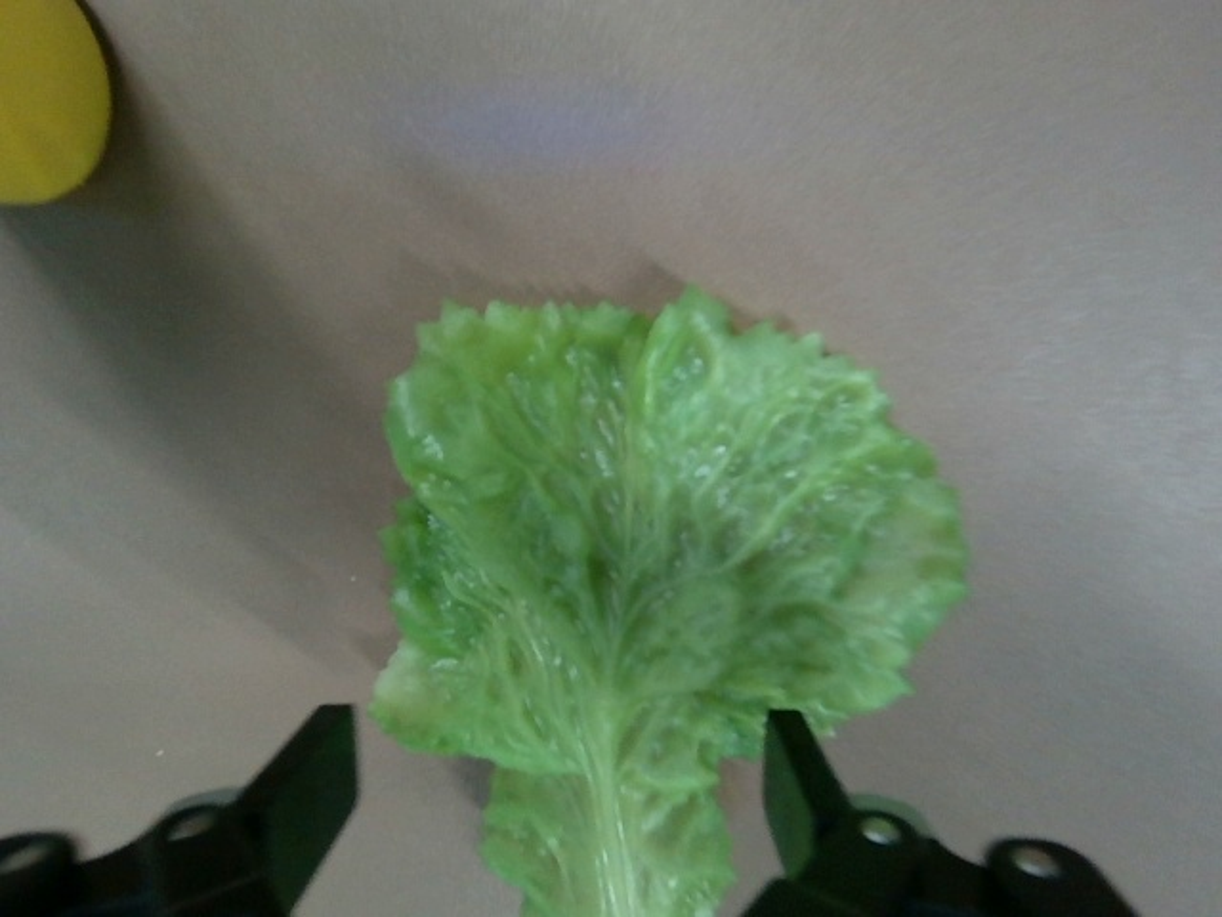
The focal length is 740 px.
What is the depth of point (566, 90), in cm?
13.5
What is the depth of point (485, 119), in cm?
13.8
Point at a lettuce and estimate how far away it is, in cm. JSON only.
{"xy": [673, 530], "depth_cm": 13.8}
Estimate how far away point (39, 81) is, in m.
0.131
